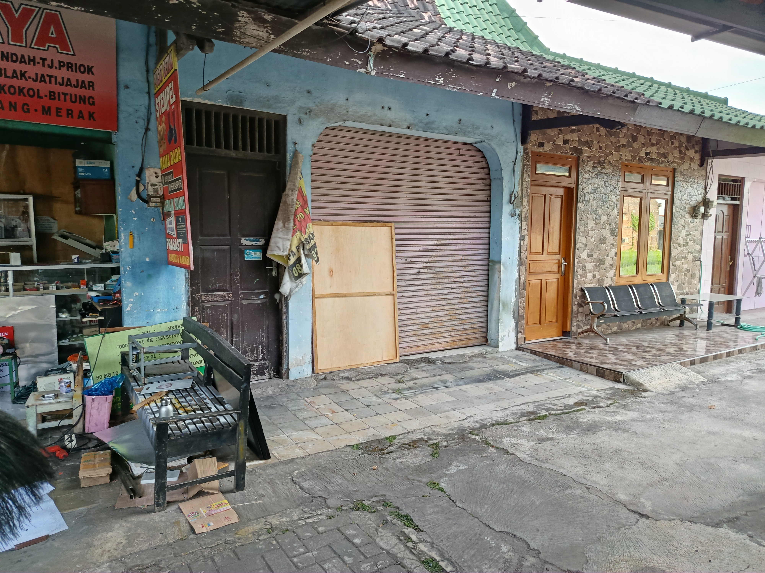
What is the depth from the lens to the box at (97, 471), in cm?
323.5
